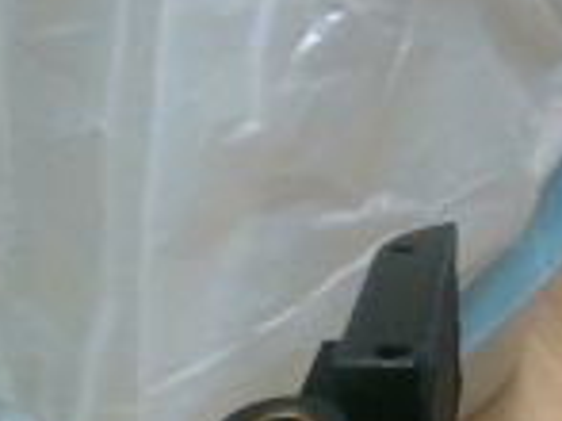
(1) Estimate the distance that separates the spot at pixel (124, 181) and the spot at pixel (193, 388). In inches, please. No need to be exact. Reply in plain English.
Solution: Roughly 2 in.
(2) Does the camera see the spot at pixel (105, 323) from a shorter distance than the spot at pixel (196, 132)?
Solution: no
(3) which one closer to camera, the spot at pixel (544, 223) or the spot at pixel (124, 181)? Reply in plain English.
Solution: The spot at pixel (124, 181).
(4) Camera-to-spot at pixel (426, 193) range? In inches, please. No need to be exact. Reply in plain English.
Solution: About 7 in.
(5) For this image, determine the depth of the spot at pixel (193, 388). In inches, please. No need to be exact. Reply in plain English.
Solution: It's about 8 in away.
(6) Compute the depth of the spot at pixel (70, 361) in camera coordinates. In inches, please. No need to be exact. Reply in plain English.
Solution: About 8 in from the camera.
